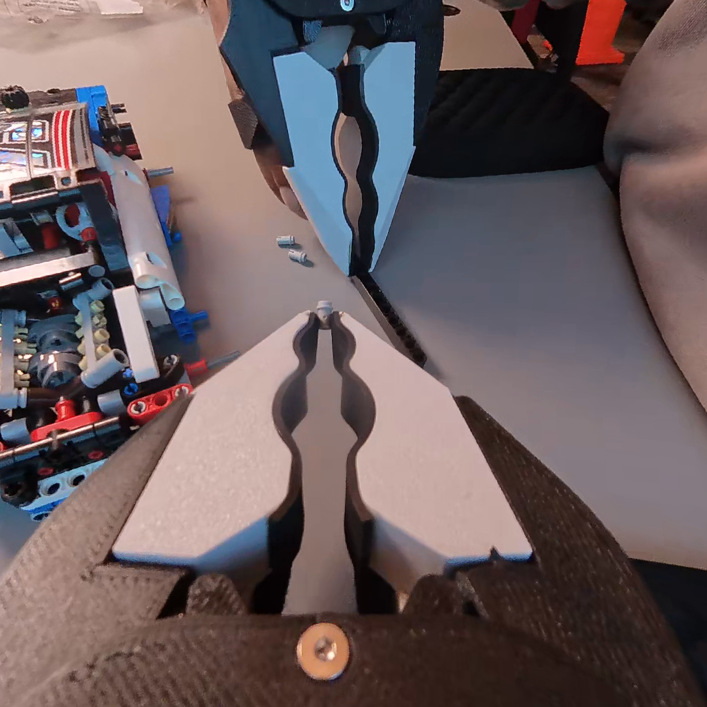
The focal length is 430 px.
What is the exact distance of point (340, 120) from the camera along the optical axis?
285 millimetres

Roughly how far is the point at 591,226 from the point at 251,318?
0.221m

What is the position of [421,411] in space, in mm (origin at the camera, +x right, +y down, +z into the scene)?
(14, 12, 93)

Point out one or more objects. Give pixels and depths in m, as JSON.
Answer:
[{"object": "half-built lego car", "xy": [58, 287], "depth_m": 0.159}, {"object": "grey table", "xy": [158, 76], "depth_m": 0.366}]

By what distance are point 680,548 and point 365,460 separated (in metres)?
0.157

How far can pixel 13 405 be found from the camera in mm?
143

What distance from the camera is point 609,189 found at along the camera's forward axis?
0.308 meters

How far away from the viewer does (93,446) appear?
5.53 inches

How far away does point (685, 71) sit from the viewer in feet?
0.792

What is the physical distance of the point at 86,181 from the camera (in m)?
0.168

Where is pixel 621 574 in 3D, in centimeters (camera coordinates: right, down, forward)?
(3.8, 3.2, 6.5)

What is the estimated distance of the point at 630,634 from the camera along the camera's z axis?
2.27 inches

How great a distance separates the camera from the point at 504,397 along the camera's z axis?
0.662 feet
